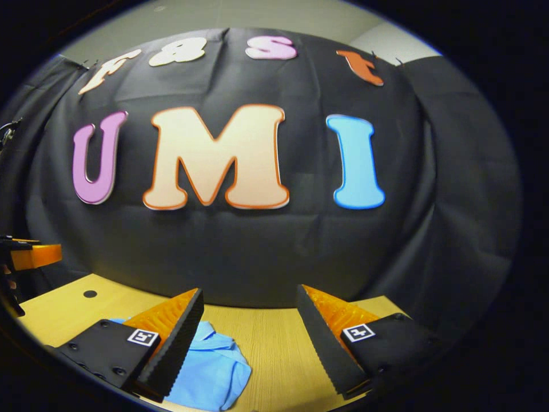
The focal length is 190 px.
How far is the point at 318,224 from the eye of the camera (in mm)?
438

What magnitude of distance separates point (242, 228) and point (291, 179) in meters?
0.173

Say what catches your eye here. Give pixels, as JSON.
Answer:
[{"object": "shirt", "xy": [213, 366]}]

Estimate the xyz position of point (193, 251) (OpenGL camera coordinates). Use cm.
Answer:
(-19.9, -12.9, -41.2)

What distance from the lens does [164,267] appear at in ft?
1.344

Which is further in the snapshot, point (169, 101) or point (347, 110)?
point (347, 110)

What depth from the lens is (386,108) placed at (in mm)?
498

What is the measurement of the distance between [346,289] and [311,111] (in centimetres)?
58.3

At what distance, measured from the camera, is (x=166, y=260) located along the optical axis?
1.337ft

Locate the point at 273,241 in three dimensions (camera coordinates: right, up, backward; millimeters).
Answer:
(-2, -95, -428)

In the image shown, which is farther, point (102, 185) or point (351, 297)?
point (351, 297)

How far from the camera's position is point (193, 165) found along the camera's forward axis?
39.3 centimetres

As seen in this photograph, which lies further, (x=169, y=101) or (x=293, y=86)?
(x=293, y=86)

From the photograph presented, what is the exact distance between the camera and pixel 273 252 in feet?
1.411

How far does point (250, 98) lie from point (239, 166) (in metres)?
0.236

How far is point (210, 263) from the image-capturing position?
0.418 meters

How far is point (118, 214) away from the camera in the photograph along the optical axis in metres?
0.377

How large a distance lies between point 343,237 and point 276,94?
1.582 feet
